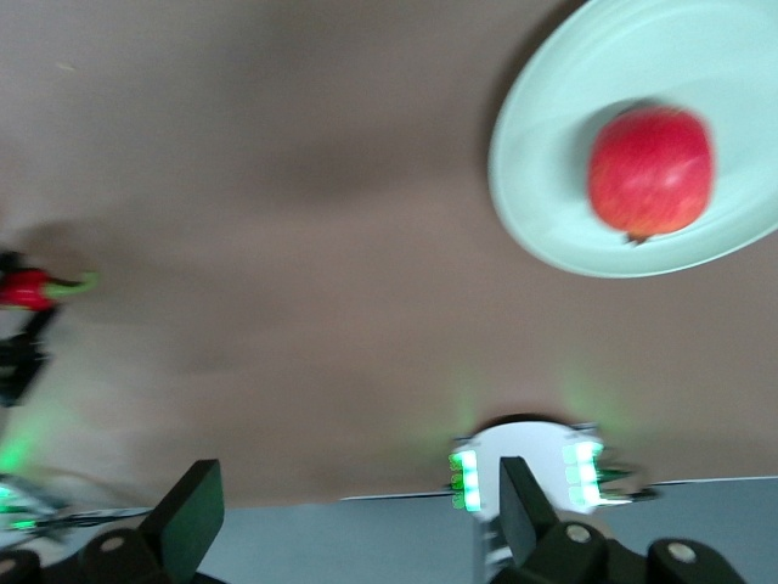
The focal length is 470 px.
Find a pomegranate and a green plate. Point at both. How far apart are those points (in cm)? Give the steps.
Pomegranate: pixel (650, 172), depth ≈ 26.3 cm
Green plate: pixel (573, 86), depth ≈ 29.4 cm
Gap across the image ≈ 6.9 cm
Depth gap = 29.4 - 26.3 = 3.1 cm
Total distance = √(gap across the image² + depth gap²) = √(6.9² + 3.1²) = 7.6 cm
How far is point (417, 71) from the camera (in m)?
0.300
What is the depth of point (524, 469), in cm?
13.8
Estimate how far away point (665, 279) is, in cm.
41.3
